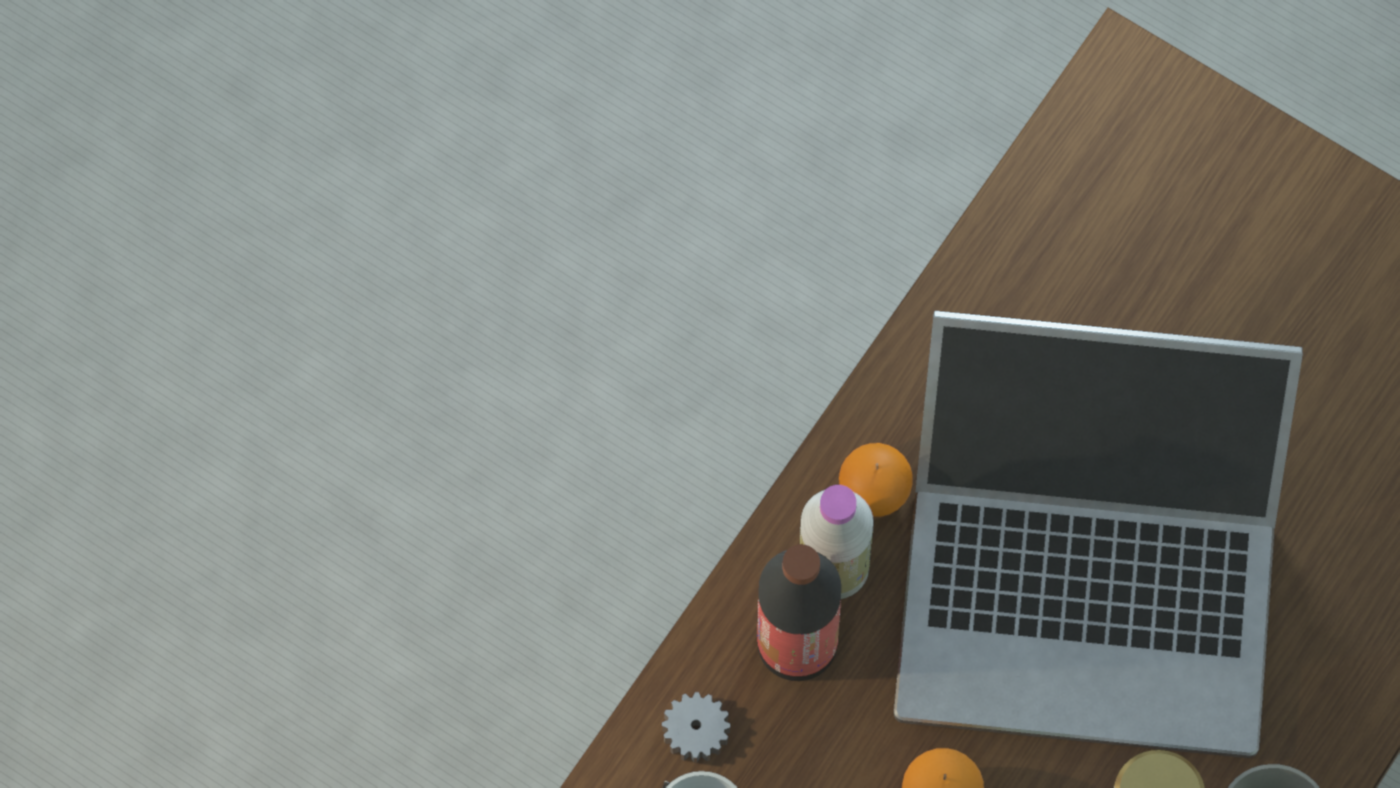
What's the depth of the laptop near (1094, 534) in this frame? (in m) No need to be exact. Digits only.
Answer:
4.2
How far is the gear near (700, 737) from where the picture was taken? (in m) No need to be exact. Digits only.
Answer:
4.2
i need the depth for the bottle near (840, 533)
(in m) No need to be exact. Digits only.
Answer:
4.1
Is the point at (838, 29) farther from the camera than the point at (1198, 711), or is it the other way around?
Answer:
point at (838, 29)
